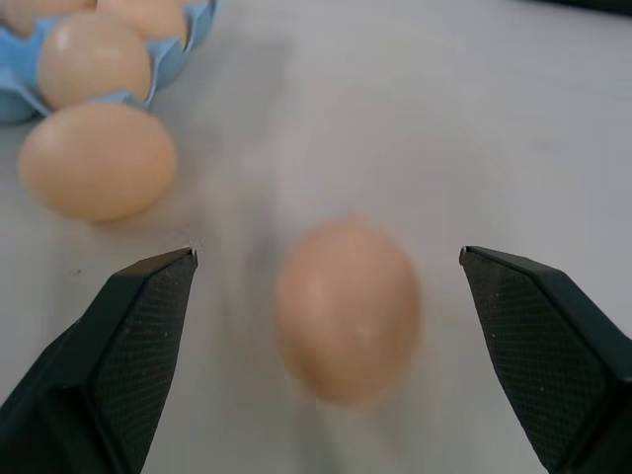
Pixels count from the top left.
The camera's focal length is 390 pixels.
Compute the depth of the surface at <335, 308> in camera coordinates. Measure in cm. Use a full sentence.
The distance between the lens and the surface at <335, 308> is 10.0 centimetres.
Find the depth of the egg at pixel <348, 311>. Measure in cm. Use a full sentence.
Along the camera's viewing axis, the egg at pixel <348, 311> is 9.9 centimetres out.
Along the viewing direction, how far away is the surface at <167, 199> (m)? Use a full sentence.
The surface at <167, 199> has a depth from the camera of 0.165 metres.
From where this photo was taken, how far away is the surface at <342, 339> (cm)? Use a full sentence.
The surface at <342, 339> has a depth from the camera of 9.9 centimetres.
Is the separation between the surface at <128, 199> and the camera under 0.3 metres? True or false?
true
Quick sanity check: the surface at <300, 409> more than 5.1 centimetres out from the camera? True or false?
true
